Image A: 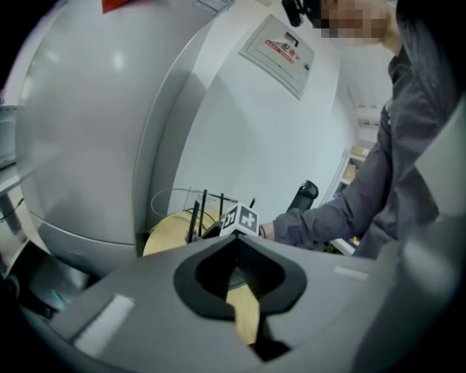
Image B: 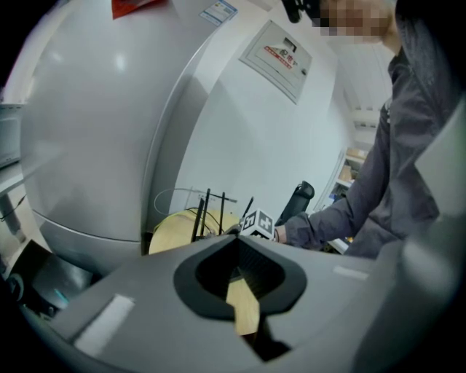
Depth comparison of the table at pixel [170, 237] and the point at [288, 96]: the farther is the point at [288, 96].
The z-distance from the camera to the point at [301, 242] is 28.2 centimeters.
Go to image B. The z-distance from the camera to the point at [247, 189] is 69.9 centimeters.
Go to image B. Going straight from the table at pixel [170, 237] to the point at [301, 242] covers 43.5 centimeters.
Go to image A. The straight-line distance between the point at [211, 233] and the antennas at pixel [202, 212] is 7.1 centimeters.
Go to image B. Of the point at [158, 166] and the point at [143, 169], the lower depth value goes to the point at [143, 169].
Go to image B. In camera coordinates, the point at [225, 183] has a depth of 64.2 centimeters.
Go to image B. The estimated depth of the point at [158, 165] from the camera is 61.4 centimeters.
